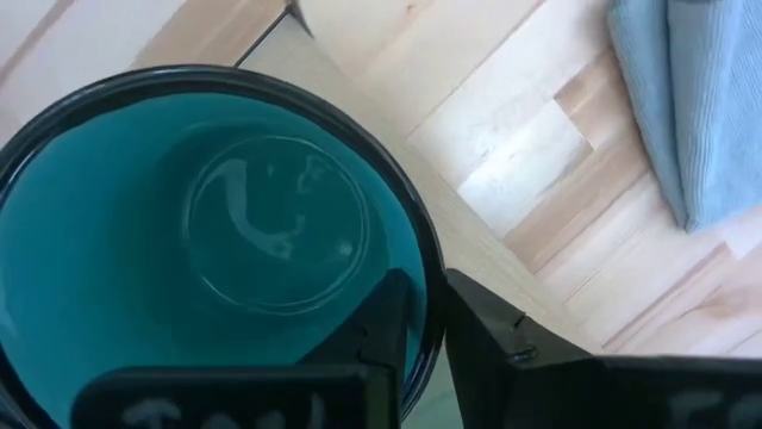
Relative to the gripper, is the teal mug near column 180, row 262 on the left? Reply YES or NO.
YES
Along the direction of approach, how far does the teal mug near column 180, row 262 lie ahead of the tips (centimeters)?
4.0 cm
